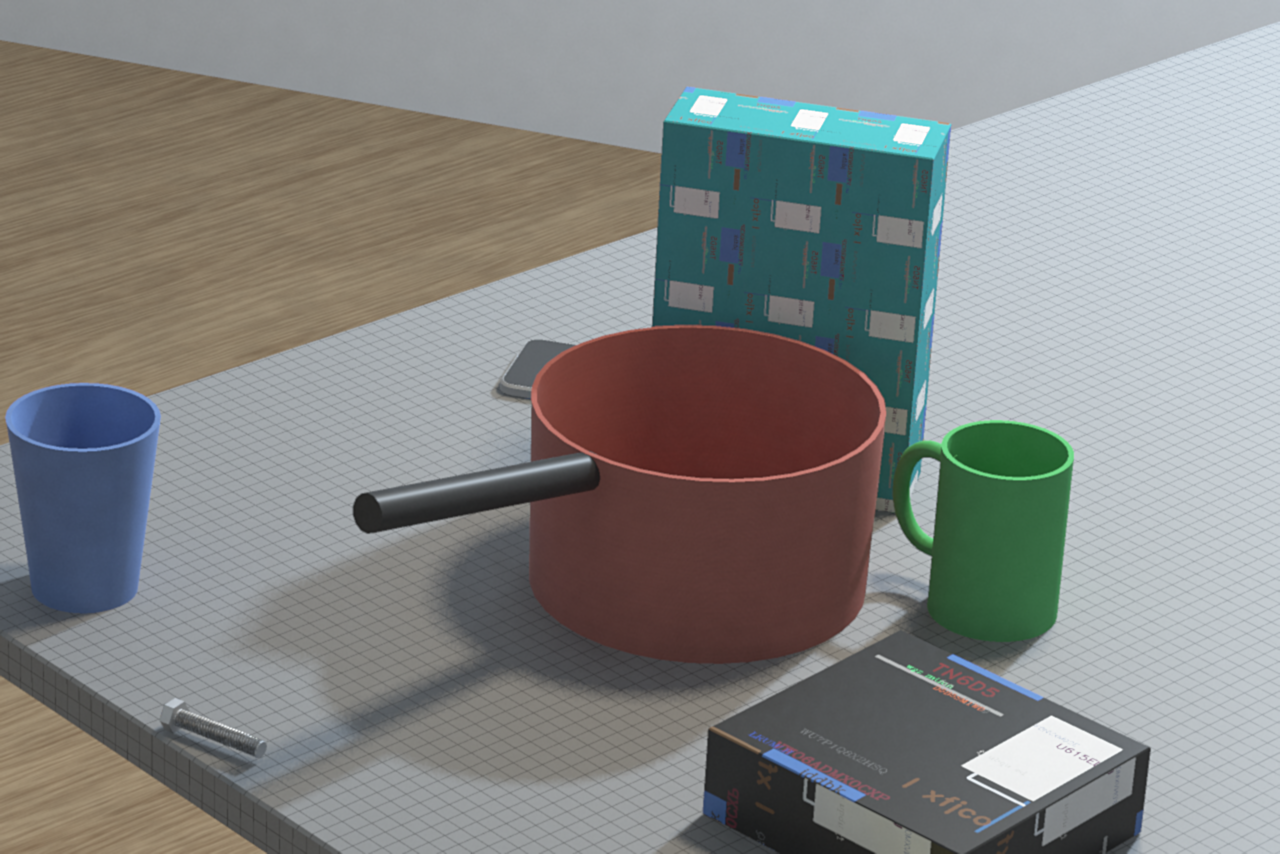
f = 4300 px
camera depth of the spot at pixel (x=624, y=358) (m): 2.50
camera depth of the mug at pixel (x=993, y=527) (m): 2.39
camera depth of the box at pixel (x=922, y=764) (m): 2.20
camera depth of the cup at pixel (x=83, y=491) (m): 2.36
